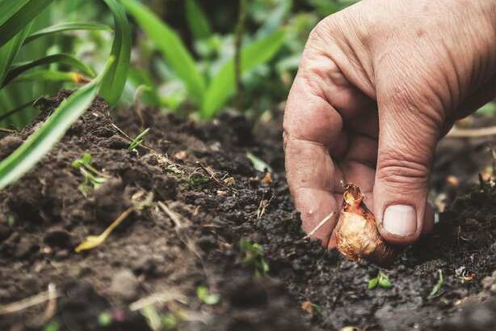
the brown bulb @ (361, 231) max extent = 3.6 cm.
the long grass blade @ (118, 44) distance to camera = 39.8 cm.
